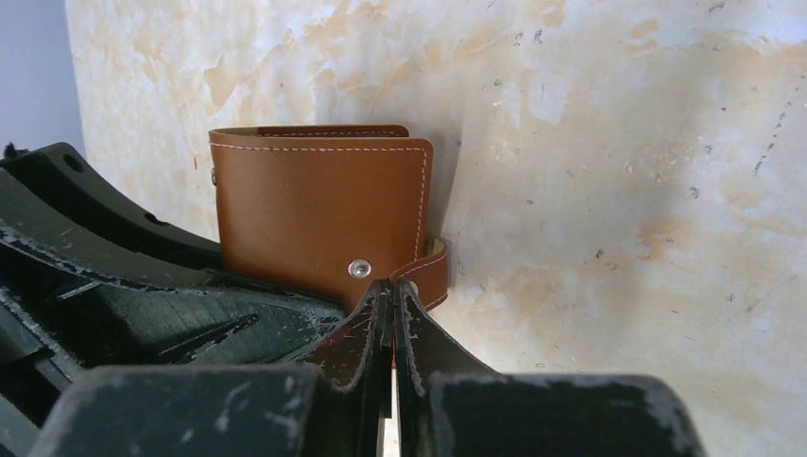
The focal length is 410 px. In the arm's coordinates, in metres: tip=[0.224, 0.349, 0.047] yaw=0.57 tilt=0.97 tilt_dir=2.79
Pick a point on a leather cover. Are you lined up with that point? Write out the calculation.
Leather cover: at (324, 185)
Going straight down, the gripper lands at: (433, 275)
Gap right in the image: about -0.020 m
Gap up in the image: about 0.036 m
Image right, in the arm's axes = (cos(yaw), sin(yaw)) = (cos(0.57), sin(0.57)) = (0.842, 0.540)
Image up, in the arm's axes = (-sin(yaw), cos(yaw)) = (-0.540, 0.842)
Move = gap right * image right + gap up * image up = -0.020 * (0.842, 0.540) + 0.036 * (-0.540, 0.842) = (-0.036, 0.020) m
Goal = tip + move = (0.224, 0.349) + (-0.036, 0.020) = (0.188, 0.369) m
Length of the move = sqrt((-0.036)^2 + 0.020^2) = 0.041 m
Lined up (within 0.02 m)? 0.041 >= 0.02, so no
